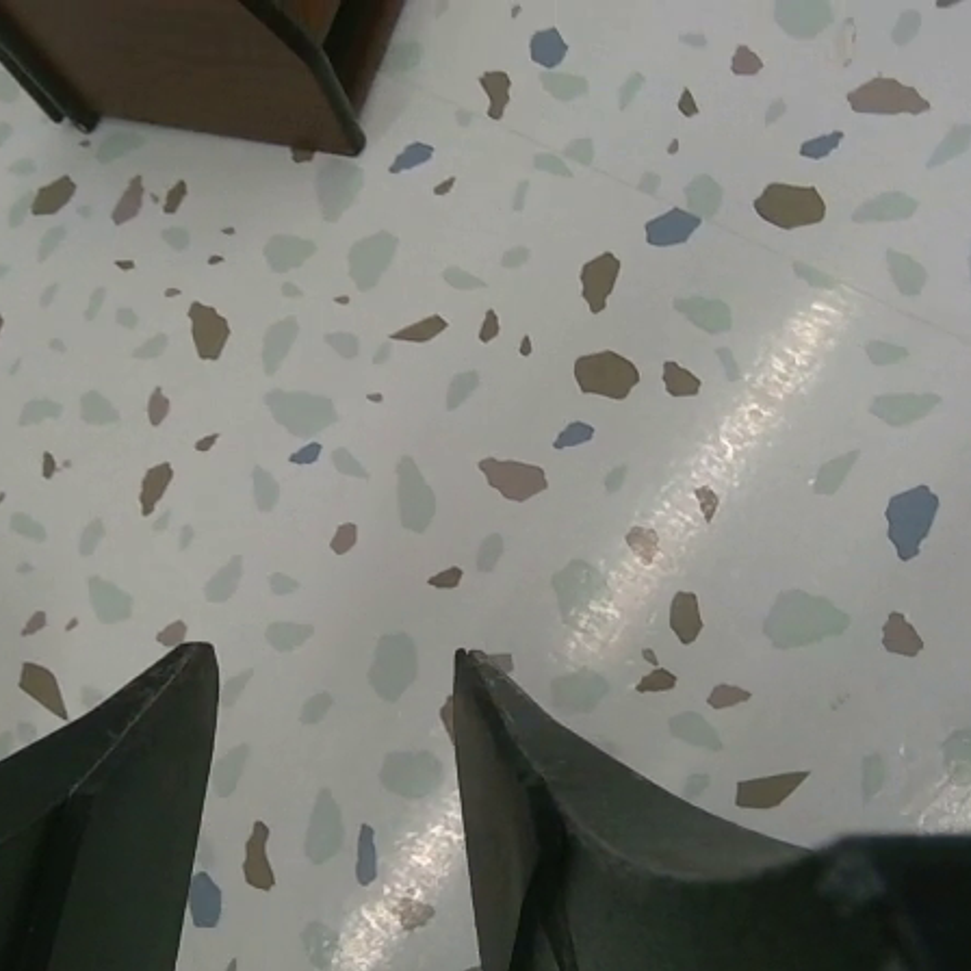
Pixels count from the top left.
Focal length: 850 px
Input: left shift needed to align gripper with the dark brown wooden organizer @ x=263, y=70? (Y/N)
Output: Y
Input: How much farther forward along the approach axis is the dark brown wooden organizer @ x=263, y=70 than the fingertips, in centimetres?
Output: 20.2 centimetres
